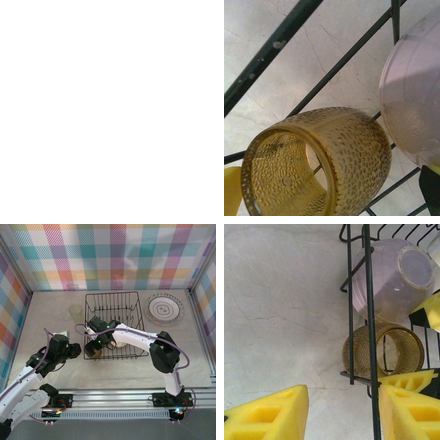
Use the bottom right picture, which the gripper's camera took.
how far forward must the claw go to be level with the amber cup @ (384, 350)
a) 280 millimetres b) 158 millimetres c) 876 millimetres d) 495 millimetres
b) 158 millimetres
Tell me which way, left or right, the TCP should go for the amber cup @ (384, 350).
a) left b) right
b) right
